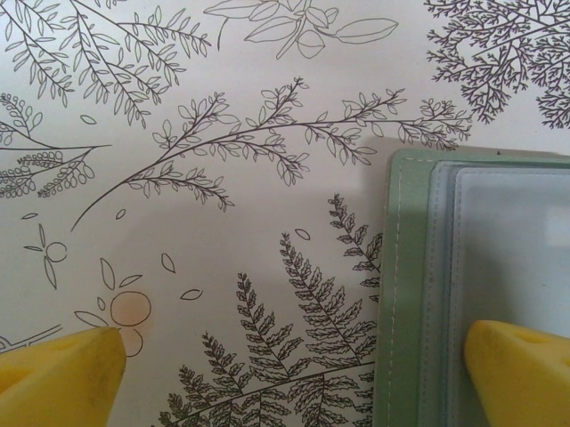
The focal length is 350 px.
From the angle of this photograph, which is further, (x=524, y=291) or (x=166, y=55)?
(x=166, y=55)

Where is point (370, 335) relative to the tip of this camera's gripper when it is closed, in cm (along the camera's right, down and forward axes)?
(2.3, 0.2, 1.0)

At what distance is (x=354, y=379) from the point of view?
4.03 inches

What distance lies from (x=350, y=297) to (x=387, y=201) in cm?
3.1

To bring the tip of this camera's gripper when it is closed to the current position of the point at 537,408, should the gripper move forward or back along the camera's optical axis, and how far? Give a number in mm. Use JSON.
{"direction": "back", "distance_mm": 25}

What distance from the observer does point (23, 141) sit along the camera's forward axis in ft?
0.373

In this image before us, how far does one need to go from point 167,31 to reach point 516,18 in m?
0.115

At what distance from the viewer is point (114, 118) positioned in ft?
0.372

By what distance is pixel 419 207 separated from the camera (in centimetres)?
9.7

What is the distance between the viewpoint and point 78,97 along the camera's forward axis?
0.115 m

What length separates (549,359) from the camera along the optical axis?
0.226ft

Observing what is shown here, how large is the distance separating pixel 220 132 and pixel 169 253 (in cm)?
4.2

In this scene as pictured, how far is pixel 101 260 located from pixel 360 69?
103 millimetres

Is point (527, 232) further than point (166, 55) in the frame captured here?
No

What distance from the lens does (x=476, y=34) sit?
11.2 cm

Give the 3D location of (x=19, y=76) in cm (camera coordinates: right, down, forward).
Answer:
(-9.1, -4.7, 11.6)

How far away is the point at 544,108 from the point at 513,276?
0.057 meters

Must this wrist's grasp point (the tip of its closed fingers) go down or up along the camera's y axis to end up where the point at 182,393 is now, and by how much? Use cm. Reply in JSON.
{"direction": "down", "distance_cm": 2.0}

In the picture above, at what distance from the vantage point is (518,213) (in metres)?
0.093

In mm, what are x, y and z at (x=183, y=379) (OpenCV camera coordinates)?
(-32, 50, 104)

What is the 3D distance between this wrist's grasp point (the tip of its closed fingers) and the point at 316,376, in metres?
0.018

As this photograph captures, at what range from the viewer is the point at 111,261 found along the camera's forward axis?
109mm

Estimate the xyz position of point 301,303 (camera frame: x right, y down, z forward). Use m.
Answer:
(0.004, 0.027, 0.105)

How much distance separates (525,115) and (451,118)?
0.024 m
